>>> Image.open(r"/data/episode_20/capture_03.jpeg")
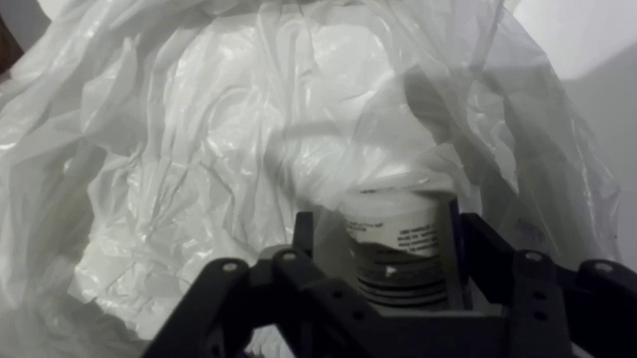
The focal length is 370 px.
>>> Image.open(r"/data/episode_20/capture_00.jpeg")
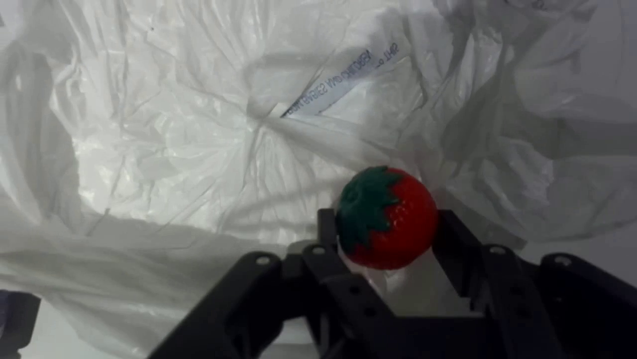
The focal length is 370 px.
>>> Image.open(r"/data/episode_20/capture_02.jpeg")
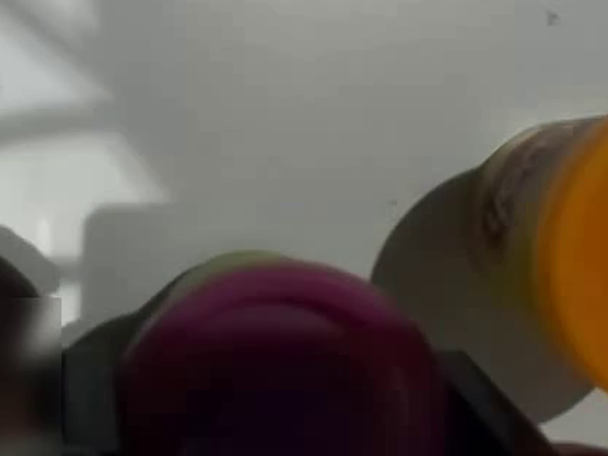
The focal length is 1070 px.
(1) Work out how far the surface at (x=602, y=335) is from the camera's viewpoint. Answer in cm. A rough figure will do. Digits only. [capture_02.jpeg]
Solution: 17
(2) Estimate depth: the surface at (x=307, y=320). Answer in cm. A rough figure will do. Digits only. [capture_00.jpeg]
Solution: 12
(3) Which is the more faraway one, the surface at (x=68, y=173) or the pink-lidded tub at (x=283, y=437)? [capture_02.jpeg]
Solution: surface at (x=68, y=173)
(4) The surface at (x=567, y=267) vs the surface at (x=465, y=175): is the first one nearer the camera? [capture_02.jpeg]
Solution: yes
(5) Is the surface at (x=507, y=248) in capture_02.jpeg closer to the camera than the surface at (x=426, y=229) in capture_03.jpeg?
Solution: no
